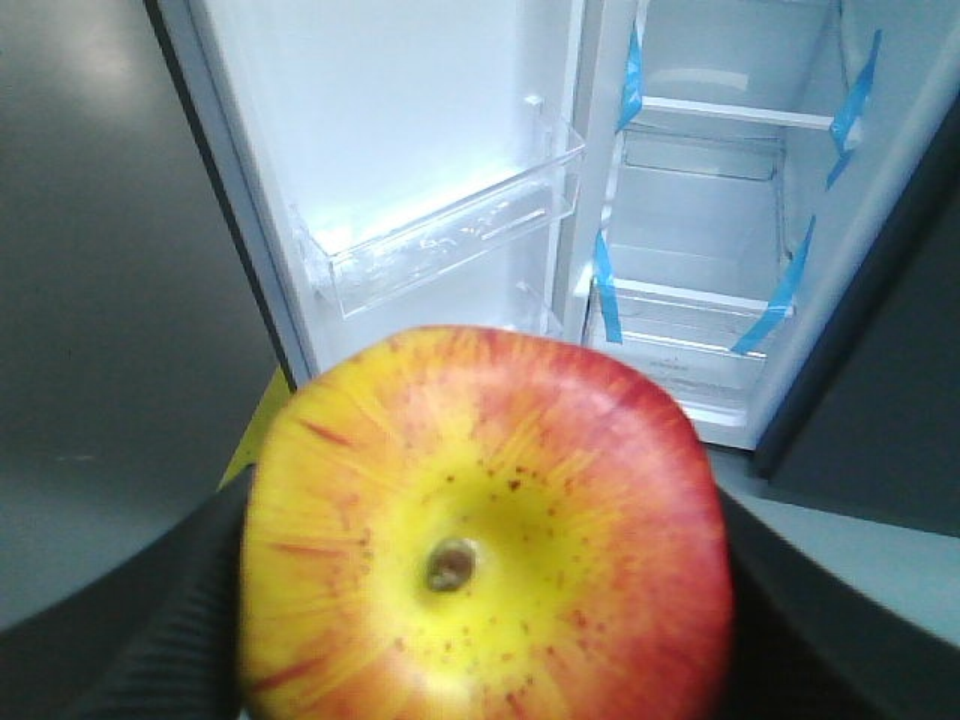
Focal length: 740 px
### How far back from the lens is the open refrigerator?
136.7 centimetres

